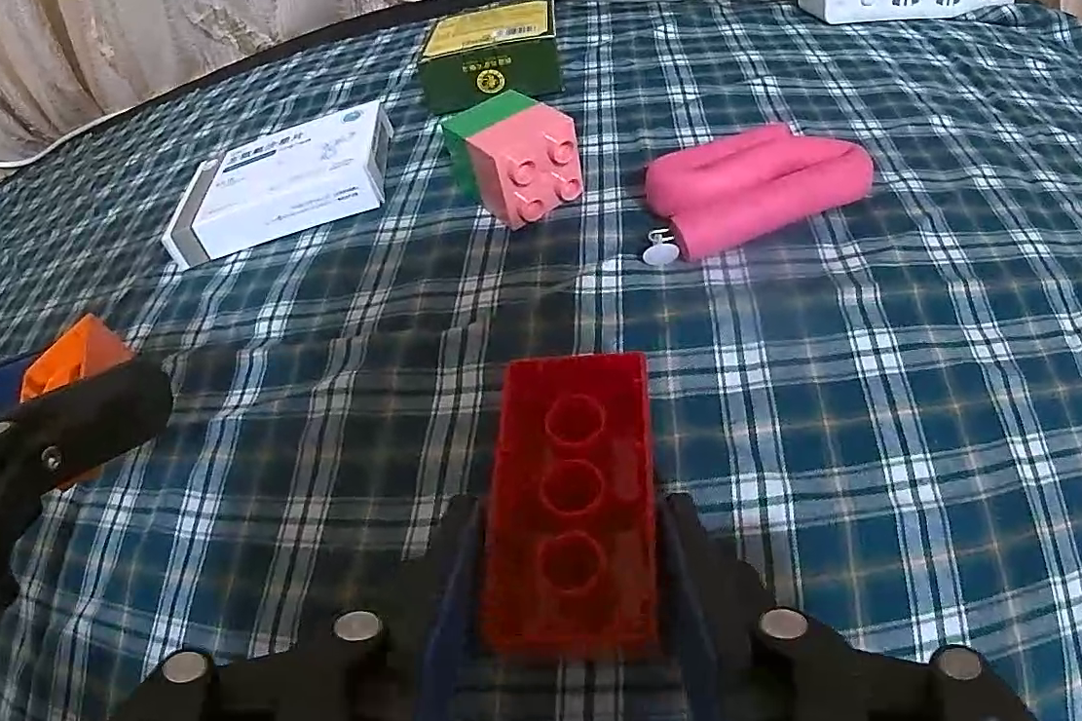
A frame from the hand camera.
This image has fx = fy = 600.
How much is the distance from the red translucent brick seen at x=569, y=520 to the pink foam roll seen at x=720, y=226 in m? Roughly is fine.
0.10
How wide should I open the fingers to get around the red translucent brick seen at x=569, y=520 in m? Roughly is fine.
0.03
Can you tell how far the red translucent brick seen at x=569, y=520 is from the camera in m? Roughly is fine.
0.11
